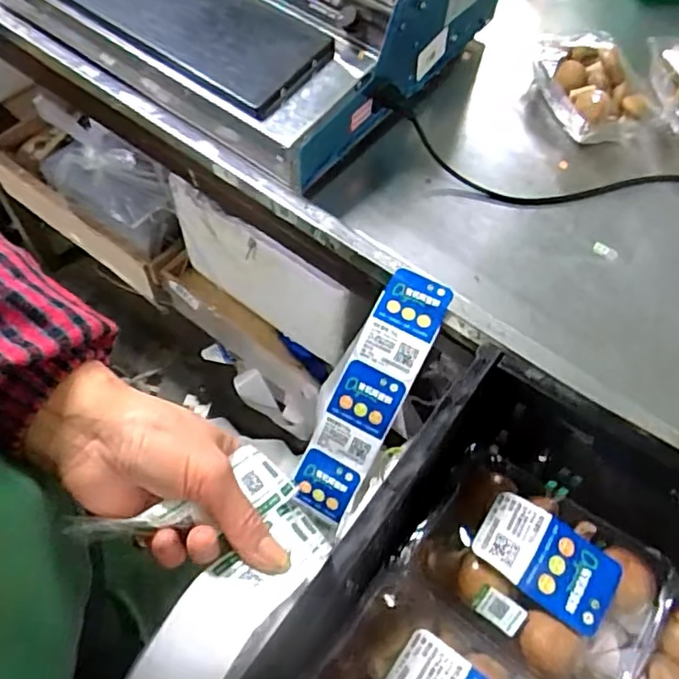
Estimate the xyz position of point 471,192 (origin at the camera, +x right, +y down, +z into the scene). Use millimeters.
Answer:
(147, -163, 687)

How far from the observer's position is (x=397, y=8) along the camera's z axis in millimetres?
612

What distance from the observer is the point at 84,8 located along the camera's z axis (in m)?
0.655

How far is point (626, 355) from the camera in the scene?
1.940ft

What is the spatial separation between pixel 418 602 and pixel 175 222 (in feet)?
2.273

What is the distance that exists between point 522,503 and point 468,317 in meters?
0.181

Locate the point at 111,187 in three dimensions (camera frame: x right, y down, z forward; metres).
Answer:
(-0.330, -0.220, 0.890)

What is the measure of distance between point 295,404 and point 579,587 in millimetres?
613

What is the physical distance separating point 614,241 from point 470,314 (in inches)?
9.11

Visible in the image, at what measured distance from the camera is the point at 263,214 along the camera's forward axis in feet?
2.188

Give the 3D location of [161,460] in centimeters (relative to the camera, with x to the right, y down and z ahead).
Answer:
(-8.6, 5.9, 29.9)

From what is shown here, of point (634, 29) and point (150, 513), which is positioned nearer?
point (150, 513)

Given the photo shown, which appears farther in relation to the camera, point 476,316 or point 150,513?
point 476,316

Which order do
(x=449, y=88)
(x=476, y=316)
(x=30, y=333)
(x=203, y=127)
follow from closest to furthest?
(x=30, y=333)
(x=476, y=316)
(x=203, y=127)
(x=449, y=88)

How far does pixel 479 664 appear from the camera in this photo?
0.406 m

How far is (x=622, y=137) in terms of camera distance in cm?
75.5

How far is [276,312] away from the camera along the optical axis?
909 mm

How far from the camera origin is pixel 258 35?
0.641 meters

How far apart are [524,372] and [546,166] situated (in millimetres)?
399

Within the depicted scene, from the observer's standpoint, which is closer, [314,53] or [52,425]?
[52,425]

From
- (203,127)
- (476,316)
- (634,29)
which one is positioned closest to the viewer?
(476,316)

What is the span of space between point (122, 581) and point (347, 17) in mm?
564

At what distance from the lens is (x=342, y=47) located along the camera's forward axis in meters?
0.647
